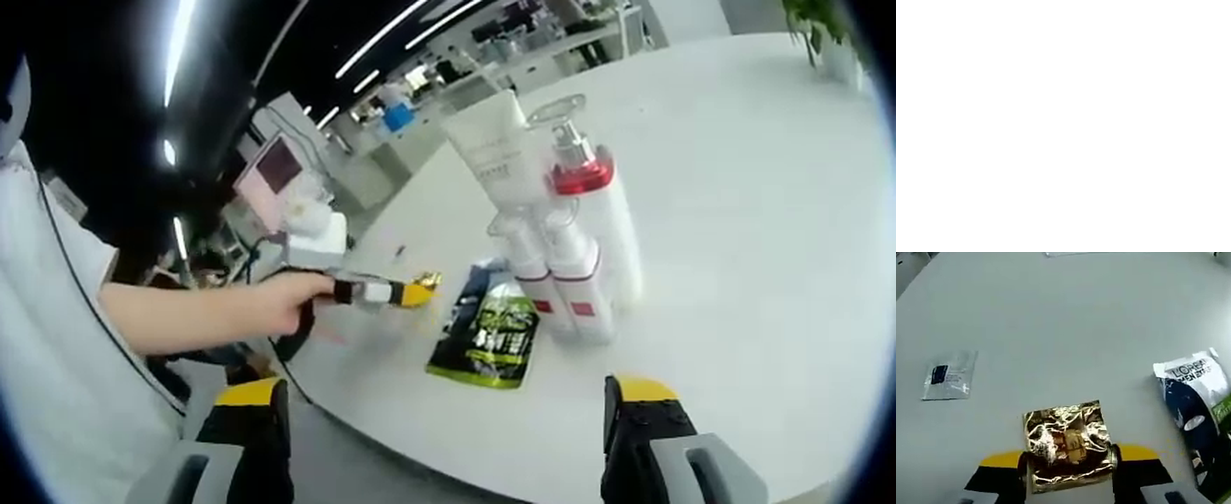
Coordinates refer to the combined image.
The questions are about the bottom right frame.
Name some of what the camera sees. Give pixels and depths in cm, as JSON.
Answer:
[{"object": "gold foil sachet", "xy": [1068, 445], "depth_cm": 13.0}, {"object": "green pouch", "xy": [1208, 422], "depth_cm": 12.2}]

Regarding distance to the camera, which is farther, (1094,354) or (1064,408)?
(1094,354)

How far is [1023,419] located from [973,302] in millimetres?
215

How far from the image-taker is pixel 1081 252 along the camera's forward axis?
0.343 meters

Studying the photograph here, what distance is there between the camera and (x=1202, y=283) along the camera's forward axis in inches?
11.14

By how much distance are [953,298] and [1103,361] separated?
0.283 metres

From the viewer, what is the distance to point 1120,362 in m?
0.170

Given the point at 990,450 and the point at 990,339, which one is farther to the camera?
the point at 990,339

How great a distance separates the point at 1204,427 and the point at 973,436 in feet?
0.662

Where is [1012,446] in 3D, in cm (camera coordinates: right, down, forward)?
(-3.9, 5.4, 13.0)

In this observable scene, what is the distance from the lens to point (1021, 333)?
0.197 metres

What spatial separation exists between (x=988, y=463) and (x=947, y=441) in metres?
0.080

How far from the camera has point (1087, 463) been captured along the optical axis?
122 mm

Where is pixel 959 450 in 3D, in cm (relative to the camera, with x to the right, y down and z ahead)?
(-8.8, 6.4, 12.6)

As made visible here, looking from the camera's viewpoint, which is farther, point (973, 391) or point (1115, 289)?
point (1115, 289)

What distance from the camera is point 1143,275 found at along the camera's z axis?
277 mm

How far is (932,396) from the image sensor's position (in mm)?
154

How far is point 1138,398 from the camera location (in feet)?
0.485
